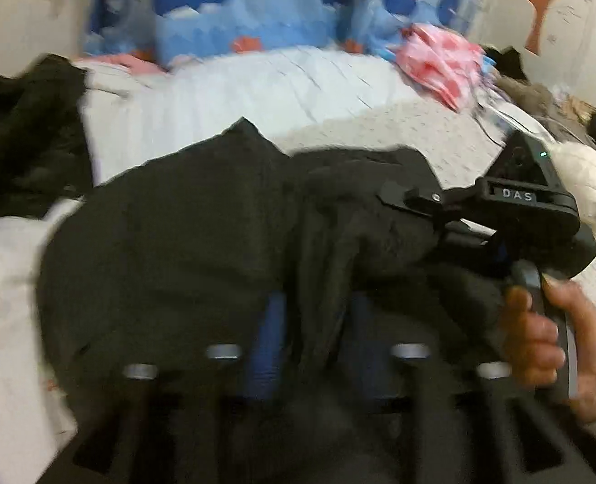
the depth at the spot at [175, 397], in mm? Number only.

65

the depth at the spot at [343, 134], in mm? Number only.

502

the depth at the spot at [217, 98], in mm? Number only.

558

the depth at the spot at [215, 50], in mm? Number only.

717

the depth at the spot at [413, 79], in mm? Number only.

686

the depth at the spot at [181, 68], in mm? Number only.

617

